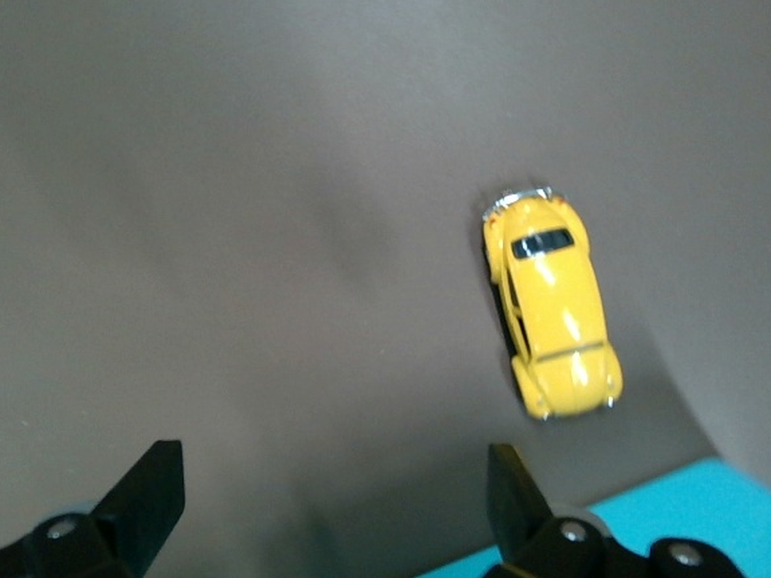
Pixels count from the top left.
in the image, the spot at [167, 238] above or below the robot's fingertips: Above.
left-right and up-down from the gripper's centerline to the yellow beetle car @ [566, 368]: Right 9.9cm; up 0.5cm.
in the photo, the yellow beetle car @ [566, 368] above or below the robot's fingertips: Above.
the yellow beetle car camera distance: 23.6cm.
